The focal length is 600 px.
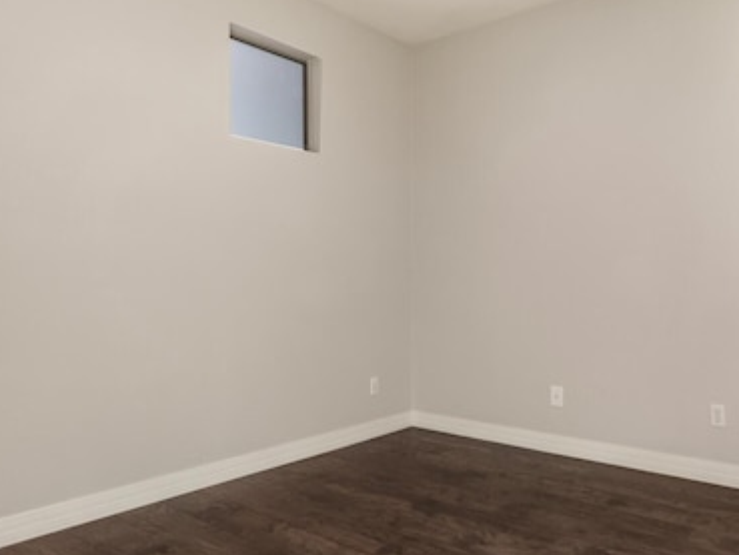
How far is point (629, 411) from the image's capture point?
339 centimetres

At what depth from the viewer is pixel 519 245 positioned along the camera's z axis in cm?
395

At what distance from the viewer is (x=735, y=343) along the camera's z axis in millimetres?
2967

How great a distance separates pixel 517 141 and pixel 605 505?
235cm

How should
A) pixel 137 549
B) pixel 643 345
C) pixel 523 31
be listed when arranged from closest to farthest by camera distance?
pixel 137 549 < pixel 643 345 < pixel 523 31

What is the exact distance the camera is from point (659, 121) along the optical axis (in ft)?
10.7

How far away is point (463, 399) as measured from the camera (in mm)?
4293

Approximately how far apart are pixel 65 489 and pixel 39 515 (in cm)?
14

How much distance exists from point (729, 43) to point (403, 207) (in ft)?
7.92

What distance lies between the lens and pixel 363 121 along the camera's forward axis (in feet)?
14.1

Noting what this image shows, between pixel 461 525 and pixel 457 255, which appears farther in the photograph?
pixel 457 255

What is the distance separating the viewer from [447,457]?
12.3ft

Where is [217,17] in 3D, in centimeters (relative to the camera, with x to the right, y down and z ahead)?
(-80, -143, 352)

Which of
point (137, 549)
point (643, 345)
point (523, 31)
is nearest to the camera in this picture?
point (137, 549)

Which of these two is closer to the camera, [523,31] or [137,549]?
[137,549]

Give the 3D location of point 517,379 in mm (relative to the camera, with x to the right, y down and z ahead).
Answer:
(1015, 693, 3974)

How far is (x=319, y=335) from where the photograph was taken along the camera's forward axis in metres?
4.02

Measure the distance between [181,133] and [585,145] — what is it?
7.60 ft

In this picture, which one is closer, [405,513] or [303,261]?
[405,513]

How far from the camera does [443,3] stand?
3.87 meters

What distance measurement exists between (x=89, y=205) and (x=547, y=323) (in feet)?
8.63

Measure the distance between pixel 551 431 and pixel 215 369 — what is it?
2091mm

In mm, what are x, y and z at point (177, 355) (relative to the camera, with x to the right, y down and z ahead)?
(-971, 410, 3346)
